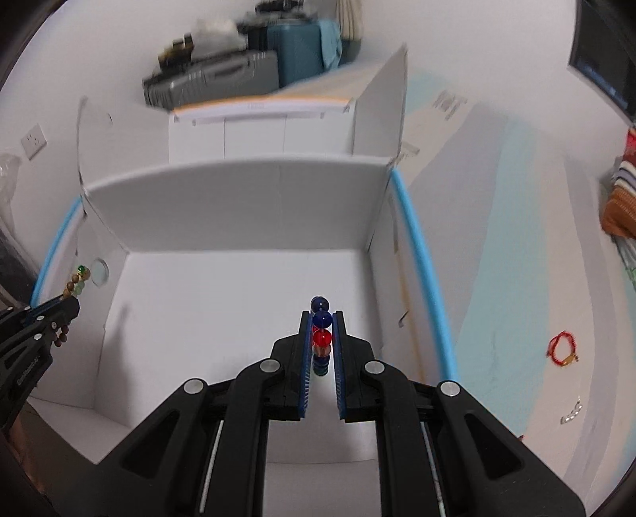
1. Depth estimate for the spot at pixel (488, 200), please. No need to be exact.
38 centimetres or so.
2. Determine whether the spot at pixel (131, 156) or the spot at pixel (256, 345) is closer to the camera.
The spot at pixel (256, 345) is closest.
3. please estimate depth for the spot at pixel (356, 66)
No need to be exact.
I'd say 82 centimetres.
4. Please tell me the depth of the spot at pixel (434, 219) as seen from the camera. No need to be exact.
Estimated at 33 centimetres.
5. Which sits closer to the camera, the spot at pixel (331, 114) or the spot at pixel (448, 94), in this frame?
I'd say the spot at pixel (331, 114).
